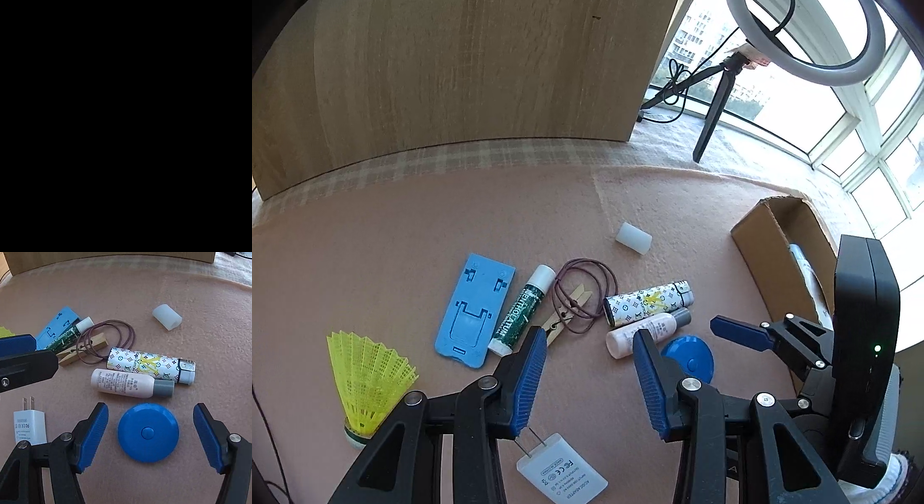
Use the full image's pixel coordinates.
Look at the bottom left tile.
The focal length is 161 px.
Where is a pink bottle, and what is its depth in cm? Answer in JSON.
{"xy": [128, 383], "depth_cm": 12.9}
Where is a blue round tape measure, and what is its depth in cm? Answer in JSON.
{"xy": [148, 432], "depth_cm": 11.7}
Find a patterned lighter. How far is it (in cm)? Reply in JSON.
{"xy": [149, 367], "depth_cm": 14.2}
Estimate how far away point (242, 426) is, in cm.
12.5
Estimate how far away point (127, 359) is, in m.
0.146
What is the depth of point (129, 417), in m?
0.123
